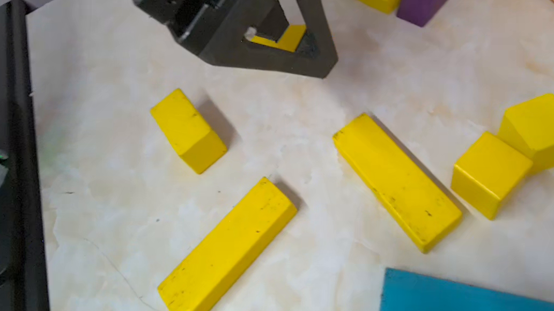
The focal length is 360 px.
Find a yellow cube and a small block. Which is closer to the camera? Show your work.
Yellow cube: pixel (492, 169), depth ≈ 19.5 cm
Small block: pixel (216, 263), depth ≈ 21.8 cm
Comparison: 19.5 < 21.8
Closer to the camera: yellow cube
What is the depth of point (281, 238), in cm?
23.3
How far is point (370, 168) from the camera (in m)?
0.228
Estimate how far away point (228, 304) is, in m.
0.219
